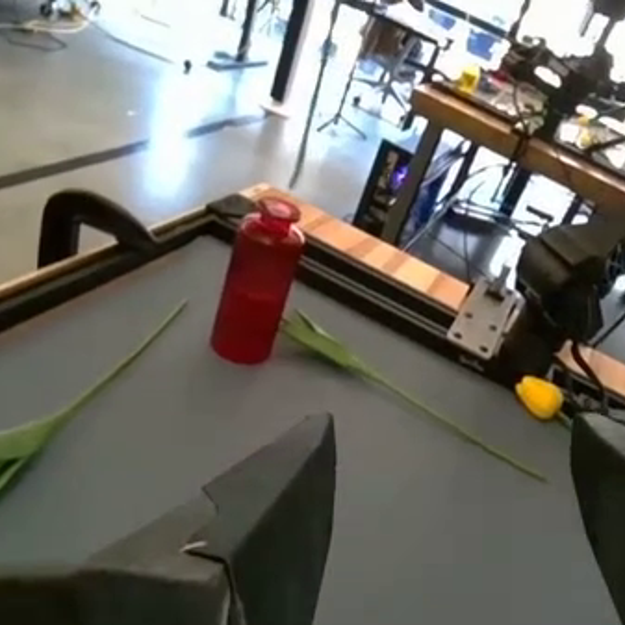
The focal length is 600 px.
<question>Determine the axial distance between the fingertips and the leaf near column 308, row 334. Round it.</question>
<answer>About 41 centimetres along the axis.</answer>
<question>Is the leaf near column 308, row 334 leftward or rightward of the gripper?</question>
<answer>It's left for the leaf near column 308, row 334.</answer>
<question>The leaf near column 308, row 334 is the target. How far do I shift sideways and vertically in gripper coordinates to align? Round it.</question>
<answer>Go 9 centimetres left and 12 centimetres down.</answer>
